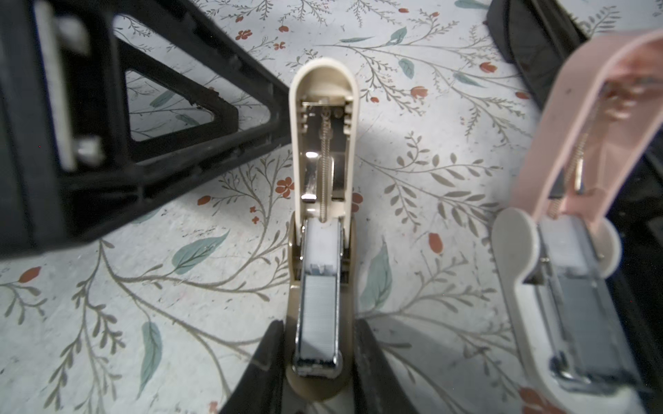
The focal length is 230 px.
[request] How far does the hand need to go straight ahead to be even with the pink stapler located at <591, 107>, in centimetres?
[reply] ~1.0 centimetres.
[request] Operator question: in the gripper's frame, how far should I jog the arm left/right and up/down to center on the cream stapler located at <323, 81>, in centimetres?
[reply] Right: 0.3 centimetres and up: 8.6 centimetres.
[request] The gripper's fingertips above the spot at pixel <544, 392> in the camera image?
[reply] Yes.
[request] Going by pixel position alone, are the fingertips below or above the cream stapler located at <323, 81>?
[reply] Below.
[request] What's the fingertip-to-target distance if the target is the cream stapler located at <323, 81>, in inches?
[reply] ~3.5 inches.
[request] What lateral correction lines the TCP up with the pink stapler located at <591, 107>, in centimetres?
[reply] Right: 8.1 centimetres.
